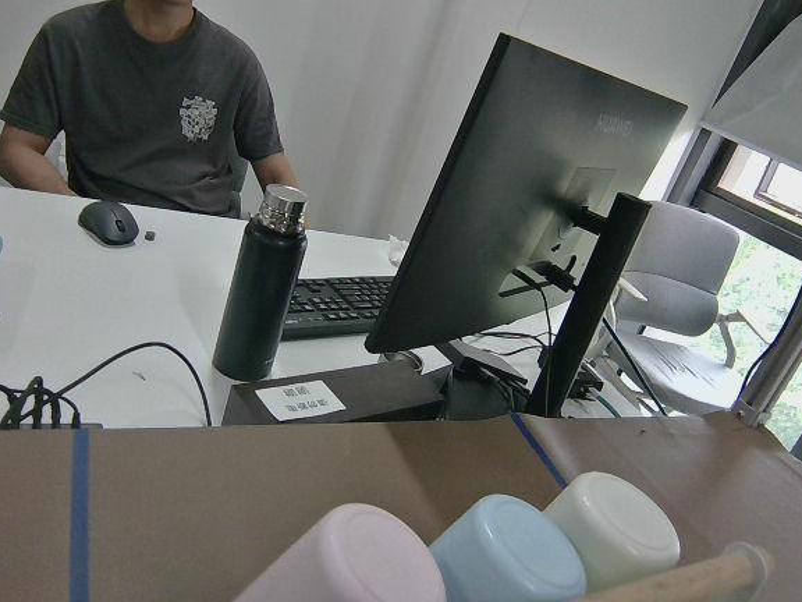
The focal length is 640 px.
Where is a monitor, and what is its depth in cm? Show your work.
Location: (559, 135)
Edges: (478, 331), (593, 68)
Apparent span = √((593 − 478)² + (331 − 68)²) = 287 px
Real span ≈ 31.3 cm
Distance = focal length × real span / apparent span = 640 × 31.3 / 287 = 69.8 cm
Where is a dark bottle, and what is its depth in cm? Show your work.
Location: (274, 243)
Edges: (233, 274), (290, 291)
Apparent span = √((290 − 233)² + (291 − 274)²) = 59 px
Real span ≈ 6.4 cm
Distance = focal length × real span / apparent span = 640 × 6.4 / 59 = 69.4 cm
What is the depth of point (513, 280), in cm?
74.7
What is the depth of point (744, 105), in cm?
225.5
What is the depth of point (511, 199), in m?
0.640
